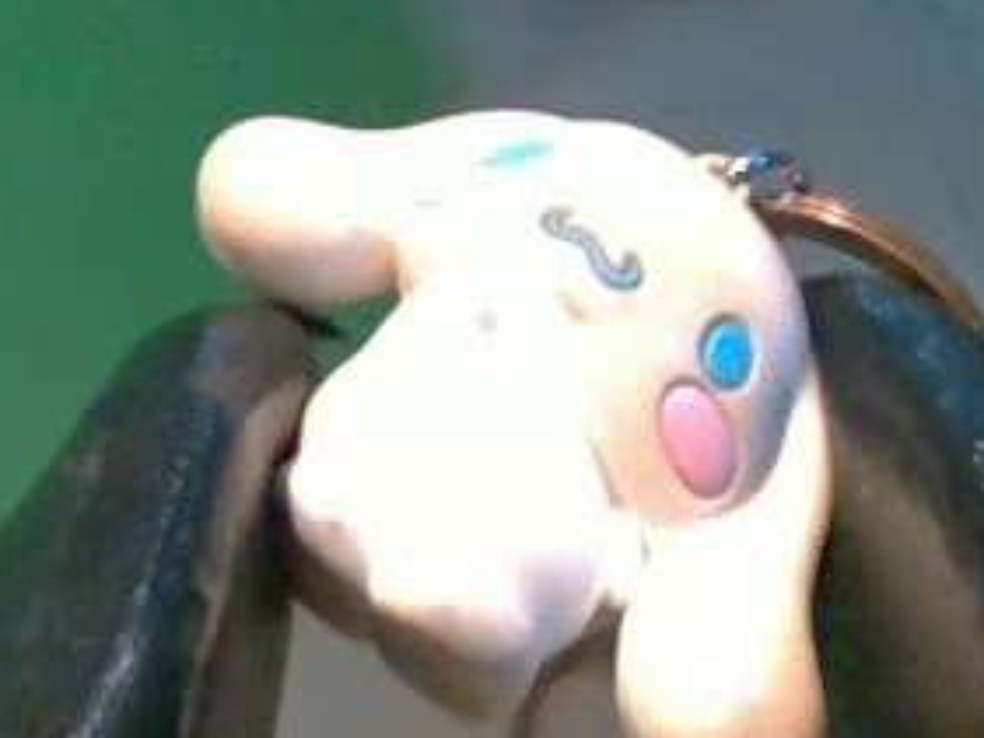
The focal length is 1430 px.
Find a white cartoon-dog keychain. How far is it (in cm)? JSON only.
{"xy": [572, 442], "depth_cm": 8.2}
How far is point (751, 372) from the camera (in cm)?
8.4
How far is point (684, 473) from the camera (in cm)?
8.1
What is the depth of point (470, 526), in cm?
7.9
